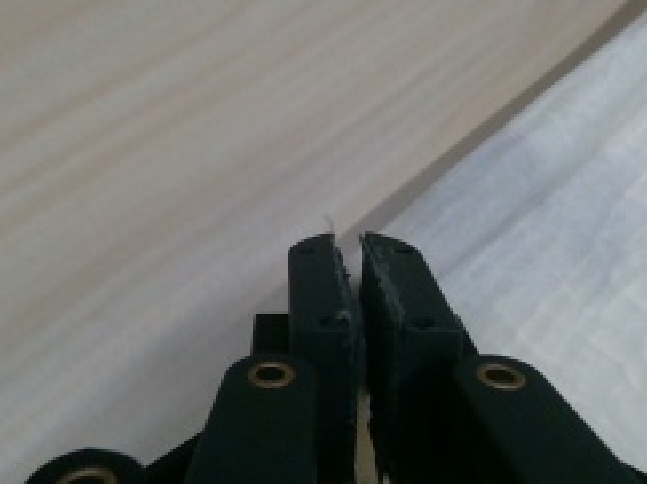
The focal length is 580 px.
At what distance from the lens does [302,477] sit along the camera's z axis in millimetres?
57

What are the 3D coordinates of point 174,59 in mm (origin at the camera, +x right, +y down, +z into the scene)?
(-47, -58, 182)

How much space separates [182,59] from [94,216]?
6.1 centimetres

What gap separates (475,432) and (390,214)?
0.325 feet

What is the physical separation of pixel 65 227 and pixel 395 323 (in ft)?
0.35

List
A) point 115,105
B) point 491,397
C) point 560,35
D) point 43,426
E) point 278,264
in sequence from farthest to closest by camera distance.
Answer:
point 560,35, point 115,105, point 278,264, point 43,426, point 491,397

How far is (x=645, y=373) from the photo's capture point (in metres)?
0.13

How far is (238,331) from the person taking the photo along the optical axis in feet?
0.47

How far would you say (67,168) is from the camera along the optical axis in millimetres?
160

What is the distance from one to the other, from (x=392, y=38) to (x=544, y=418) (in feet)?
0.51

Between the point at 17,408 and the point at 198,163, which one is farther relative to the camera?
the point at 198,163

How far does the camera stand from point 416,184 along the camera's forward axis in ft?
0.55

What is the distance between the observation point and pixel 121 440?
0.418ft

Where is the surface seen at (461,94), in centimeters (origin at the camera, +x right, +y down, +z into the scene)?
(4.3, -4.6, 18.4)

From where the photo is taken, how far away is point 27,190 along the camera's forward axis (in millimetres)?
155

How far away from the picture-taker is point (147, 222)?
0.504 feet

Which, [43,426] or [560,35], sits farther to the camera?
[560,35]

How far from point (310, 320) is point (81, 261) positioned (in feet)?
0.29

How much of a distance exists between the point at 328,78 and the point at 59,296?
0.336ft

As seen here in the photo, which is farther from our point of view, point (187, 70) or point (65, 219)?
point (187, 70)

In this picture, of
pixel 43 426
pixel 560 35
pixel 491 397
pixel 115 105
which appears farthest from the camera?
pixel 560 35

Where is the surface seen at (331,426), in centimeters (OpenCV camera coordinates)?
(0.1, 2.5, 7.9)

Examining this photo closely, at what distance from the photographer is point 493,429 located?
64 mm
